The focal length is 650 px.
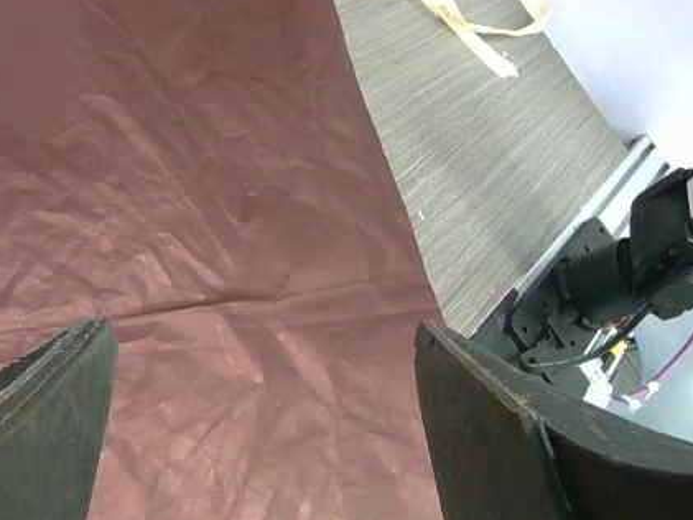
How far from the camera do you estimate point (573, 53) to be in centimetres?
79.4

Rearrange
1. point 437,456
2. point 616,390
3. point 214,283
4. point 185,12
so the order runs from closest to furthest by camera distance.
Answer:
point 437,456 < point 214,283 < point 185,12 < point 616,390

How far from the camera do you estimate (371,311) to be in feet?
1.505

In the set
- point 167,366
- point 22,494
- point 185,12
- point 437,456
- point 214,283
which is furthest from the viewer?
point 185,12

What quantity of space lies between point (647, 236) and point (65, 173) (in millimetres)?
414

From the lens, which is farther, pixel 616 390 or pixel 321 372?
pixel 616 390

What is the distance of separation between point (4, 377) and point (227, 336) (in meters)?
0.291

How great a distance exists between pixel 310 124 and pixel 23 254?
9.30 inches

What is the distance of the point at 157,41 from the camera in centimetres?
43.1

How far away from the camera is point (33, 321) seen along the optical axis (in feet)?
1.062

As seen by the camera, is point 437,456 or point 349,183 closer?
point 437,456

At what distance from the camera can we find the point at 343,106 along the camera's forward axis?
0.517 metres

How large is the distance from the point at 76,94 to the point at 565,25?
611 mm

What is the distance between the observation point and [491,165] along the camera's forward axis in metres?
0.605

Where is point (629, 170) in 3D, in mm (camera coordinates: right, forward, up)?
(314, 755, 101)

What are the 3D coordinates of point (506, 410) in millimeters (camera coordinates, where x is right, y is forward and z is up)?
(23, 96, -22)

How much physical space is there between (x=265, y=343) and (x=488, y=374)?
0.997ft

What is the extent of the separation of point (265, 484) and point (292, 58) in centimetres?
31.6

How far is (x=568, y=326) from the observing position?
0.563 m

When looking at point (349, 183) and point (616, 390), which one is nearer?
point (349, 183)

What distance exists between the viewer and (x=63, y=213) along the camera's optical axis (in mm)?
353

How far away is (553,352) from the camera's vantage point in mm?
544

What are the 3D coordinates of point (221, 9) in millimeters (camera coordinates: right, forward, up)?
(-95, 478, 190)
